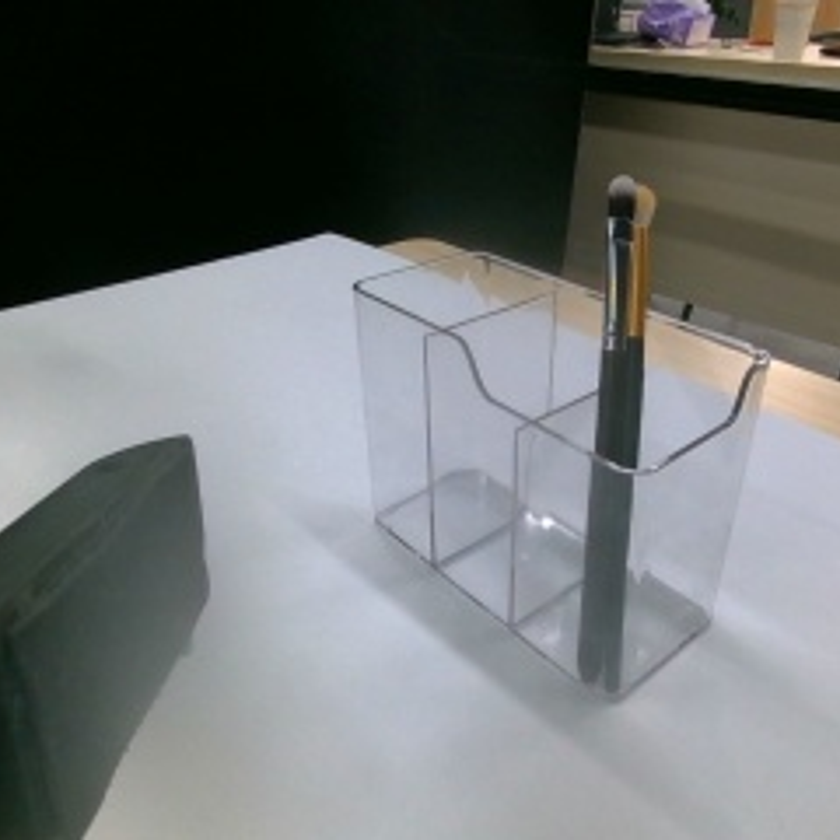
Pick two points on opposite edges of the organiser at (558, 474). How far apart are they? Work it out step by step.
Real size ≈ 15.7 cm
Edges: (444, 262), (707, 625)
Size in pixels = √((707 − 444)² + (625 − 262)²) = 448 px
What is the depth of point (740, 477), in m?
0.224
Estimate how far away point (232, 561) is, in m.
0.286
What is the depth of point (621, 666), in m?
0.223
